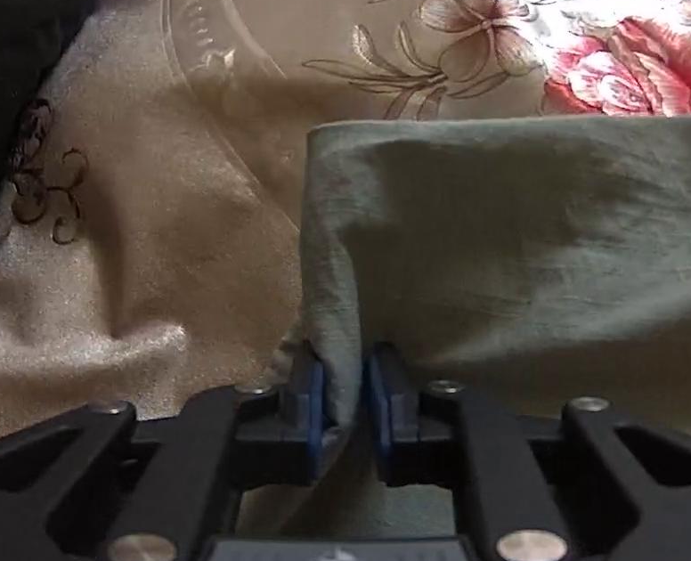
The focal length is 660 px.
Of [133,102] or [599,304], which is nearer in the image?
[599,304]

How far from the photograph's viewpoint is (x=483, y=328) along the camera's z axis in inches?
5.45

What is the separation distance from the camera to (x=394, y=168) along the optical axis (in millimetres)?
141

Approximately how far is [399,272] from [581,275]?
0.040 meters

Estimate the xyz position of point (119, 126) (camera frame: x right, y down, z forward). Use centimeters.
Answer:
(-8.7, -5.8, 23.8)

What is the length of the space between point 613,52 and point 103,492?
0.201m

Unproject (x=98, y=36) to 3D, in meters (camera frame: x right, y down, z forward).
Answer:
(-0.117, -0.113, 0.281)

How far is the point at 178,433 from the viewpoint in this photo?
0.083 m

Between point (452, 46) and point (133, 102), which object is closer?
point (452, 46)

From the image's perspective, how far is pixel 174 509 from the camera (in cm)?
6.5

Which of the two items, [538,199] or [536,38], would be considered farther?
[536,38]

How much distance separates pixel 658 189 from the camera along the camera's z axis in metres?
0.136

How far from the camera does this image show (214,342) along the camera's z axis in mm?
203

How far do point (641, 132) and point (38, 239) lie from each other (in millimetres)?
217

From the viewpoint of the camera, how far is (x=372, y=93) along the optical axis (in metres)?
0.209

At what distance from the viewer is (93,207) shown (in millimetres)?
234

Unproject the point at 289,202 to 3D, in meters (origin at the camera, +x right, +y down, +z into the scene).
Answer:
(-0.018, -0.025, 0.210)

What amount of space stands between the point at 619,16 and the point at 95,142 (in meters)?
0.203

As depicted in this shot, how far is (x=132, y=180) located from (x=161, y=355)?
66mm

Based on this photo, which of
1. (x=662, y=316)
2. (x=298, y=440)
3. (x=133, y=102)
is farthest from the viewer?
(x=133, y=102)

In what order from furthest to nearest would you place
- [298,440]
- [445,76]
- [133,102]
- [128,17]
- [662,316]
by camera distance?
[128,17] → [133,102] → [445,76] → [662,316] → [298,440]

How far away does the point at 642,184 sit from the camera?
0.447ft

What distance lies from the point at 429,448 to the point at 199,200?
5.86 inches
